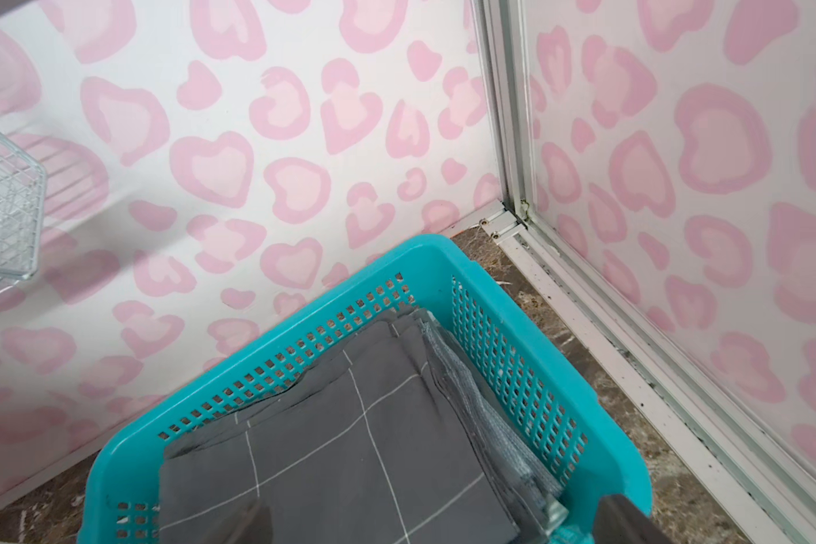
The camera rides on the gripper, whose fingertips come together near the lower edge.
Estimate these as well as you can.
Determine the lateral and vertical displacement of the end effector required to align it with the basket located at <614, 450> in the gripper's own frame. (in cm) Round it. Move the gripper 10 cm right and 8 cm down.
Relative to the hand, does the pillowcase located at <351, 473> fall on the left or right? My answer: left.
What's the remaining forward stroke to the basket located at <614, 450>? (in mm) I'd say 98 mm.
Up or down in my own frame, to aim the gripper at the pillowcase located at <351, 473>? You'd move down.
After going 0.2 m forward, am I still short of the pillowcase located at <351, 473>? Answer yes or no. no
